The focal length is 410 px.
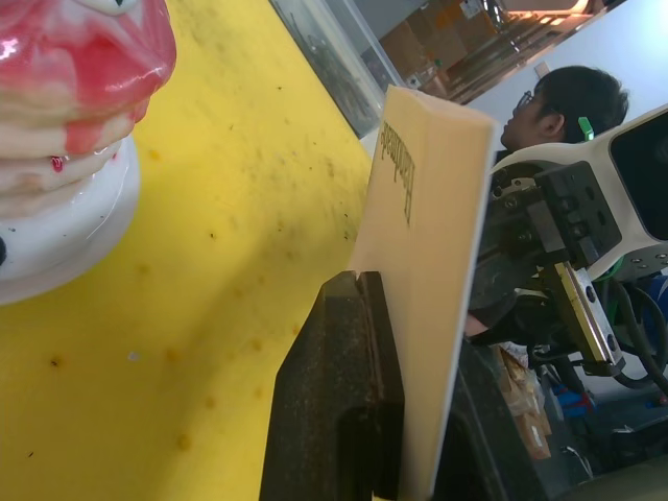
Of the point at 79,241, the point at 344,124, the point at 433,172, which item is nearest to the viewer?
the point at 433,172

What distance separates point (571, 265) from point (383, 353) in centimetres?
12.3

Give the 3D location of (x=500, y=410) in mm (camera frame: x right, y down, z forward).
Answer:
(24, 24, 61)

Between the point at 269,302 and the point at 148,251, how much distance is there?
6.0 cm

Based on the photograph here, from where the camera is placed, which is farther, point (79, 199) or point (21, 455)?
point (79, 199)

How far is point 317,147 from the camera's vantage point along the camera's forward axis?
31.6 centimetres

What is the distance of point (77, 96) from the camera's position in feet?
0.264

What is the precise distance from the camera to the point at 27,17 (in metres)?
0.070

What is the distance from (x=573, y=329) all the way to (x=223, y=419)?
135mm

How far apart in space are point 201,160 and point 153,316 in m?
0.088

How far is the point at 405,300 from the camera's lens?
0.063m

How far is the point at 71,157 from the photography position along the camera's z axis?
0.336ft

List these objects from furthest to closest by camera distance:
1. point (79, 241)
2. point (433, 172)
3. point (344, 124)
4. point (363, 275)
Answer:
point (344, 124)
point (79, 241)
point (363, 275)
point (433, 172)

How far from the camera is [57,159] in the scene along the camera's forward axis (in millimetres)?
99

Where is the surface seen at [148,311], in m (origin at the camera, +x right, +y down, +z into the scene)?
(-0.062, 0.019, 0.135)

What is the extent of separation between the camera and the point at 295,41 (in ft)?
1.325

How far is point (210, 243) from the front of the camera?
0.567 feet

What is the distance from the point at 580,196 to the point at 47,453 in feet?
0.611

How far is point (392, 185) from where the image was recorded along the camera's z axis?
0.247ft

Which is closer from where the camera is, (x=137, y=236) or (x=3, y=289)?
(x=3, y=289)

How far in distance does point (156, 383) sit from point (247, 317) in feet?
0.166

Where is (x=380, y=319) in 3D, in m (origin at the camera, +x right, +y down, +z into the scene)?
(0.007, 0.011, 0.069)
